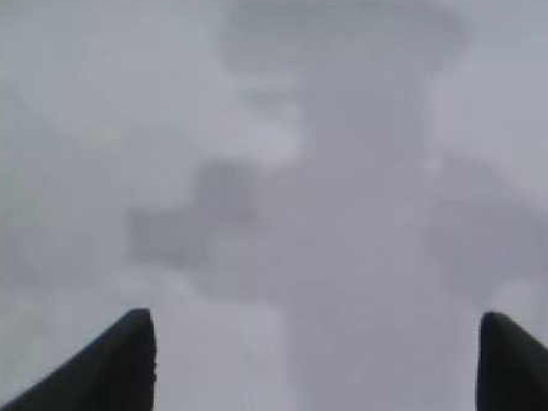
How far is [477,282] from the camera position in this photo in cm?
21.8

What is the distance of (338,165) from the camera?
0.698 ft

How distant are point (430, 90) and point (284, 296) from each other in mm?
89

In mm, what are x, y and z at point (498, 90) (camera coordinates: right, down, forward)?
(75, -38, 204)

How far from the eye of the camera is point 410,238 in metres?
0.217

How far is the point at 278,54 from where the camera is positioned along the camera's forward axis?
0.208 metres

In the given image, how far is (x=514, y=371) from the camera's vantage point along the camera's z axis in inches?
3.93

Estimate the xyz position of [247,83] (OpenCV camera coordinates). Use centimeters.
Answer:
(-0.9, -4.1, 21.2)

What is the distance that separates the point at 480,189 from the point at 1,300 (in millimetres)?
178

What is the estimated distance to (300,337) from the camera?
23.1 centimetres

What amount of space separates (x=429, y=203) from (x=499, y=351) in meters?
0.111

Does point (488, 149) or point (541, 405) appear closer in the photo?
point (541, 405)

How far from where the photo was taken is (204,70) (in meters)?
0.213

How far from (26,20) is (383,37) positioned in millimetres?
120

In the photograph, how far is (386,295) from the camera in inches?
8.79

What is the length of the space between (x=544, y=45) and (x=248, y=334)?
14.5 cm

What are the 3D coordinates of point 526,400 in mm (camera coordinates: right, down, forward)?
(39, 30, 95)

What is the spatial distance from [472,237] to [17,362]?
17.5 centimetres

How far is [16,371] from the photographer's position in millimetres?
247
